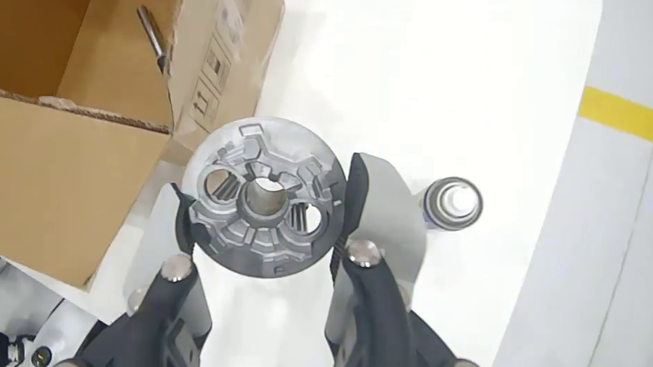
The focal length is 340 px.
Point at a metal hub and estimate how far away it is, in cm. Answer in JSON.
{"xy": [269, 173], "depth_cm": 11.2}
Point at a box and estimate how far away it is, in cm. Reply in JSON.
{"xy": [42, 116], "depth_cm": 27.6}
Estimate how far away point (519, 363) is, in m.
0.826
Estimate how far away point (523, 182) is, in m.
0.348
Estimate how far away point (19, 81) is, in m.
0.428
